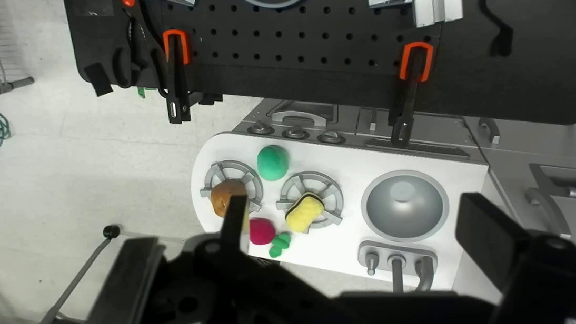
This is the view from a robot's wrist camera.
Input: depth of the burner grate seen at <328, 190>
In centimetres, please. Use a full sentence.
Output: From where the picture was taken, the burner grate seen at <328, 190> is about 78.2 centimeters away.
Input: Is point <364, 320> less than 4 centimeters from the camera?
Output: no
Input: Estimate how far from the lens point <371, 112> is. In centimetres, please. Use a full sentence.
Output: In this image, the depth of point <371, 112> is roughly 90.5 centimeters.
Input: Could you work out the distance between the white play-kitchen countertop seen at <351, 168> and point <571, 54>, in centimetres? Use a full sentence.
Output: The distance of the white play-kitchen countertop seen at <351, 168> from point <571, 54> is about 42.2 centimeters.
